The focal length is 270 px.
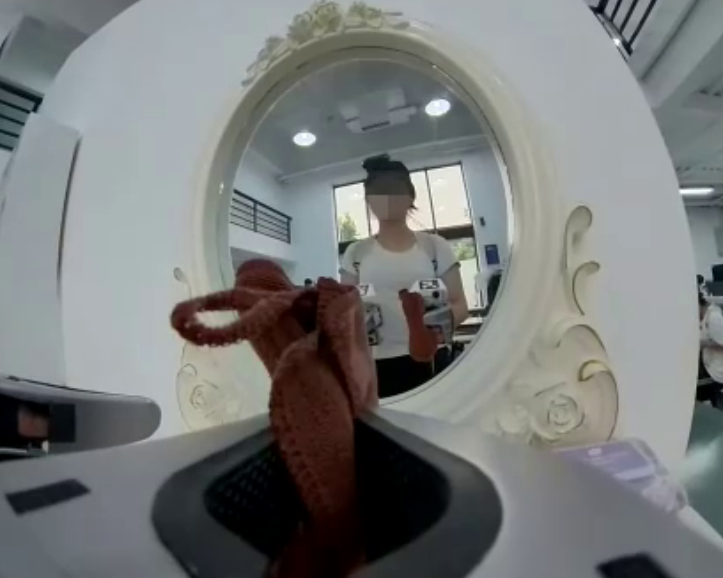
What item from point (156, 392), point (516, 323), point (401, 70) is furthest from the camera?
point (156, 392)

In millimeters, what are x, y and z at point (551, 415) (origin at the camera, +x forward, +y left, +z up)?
(253, -210, -141)

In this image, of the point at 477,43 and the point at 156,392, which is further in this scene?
the point at 156,392

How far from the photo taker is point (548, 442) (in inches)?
9.81

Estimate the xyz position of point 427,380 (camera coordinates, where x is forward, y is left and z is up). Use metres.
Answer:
(0.330, -0.084, -0.115)

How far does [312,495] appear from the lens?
0.07 metres

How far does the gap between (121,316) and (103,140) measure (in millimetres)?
646

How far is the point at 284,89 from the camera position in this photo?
0.41 m

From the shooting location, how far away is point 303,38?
0.34m

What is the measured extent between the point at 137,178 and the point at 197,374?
0.50 metres

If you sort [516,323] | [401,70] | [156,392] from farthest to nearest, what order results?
[156,392] > [401,70] > [516,323]

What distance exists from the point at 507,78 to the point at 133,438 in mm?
496

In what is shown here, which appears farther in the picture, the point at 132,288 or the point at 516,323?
the point at 132,288

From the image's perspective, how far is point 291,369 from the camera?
0.09 meters

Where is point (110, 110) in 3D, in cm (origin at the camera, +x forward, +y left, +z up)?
(59.8, 88.5, 62.4)

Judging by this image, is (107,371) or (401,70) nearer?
(401,70)

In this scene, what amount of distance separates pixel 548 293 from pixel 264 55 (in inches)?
21.85

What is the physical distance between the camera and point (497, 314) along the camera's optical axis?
11.51 inches

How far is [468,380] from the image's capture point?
29.2 centimetres

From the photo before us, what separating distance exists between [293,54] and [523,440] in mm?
649

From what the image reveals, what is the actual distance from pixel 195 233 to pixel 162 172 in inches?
8.89

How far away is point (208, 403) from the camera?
1.263 feet

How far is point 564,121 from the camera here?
269 mm
